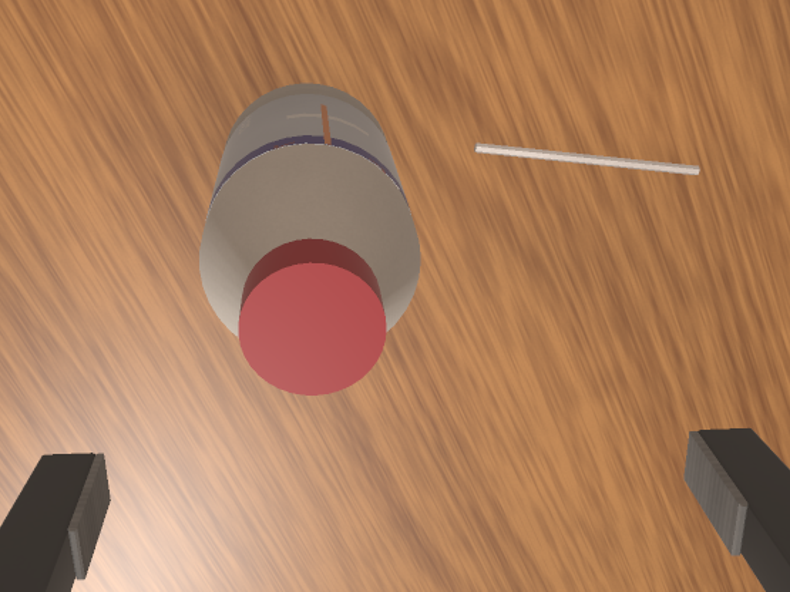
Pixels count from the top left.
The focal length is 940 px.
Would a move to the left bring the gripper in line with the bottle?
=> Yes
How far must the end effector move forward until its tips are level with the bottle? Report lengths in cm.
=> 5.4 centimetres.
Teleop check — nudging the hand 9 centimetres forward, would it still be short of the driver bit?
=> Yes
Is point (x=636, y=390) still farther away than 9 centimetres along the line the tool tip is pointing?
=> Yes
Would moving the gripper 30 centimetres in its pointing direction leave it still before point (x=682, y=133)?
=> No
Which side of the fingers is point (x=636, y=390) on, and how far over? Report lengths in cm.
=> 10.0 centimetres to the right to line up with point (x=636, y=390).
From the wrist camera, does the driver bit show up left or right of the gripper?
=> Right, no doubt.
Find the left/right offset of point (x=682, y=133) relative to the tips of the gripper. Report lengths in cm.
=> Maybe 10.2 centimetres to the right.
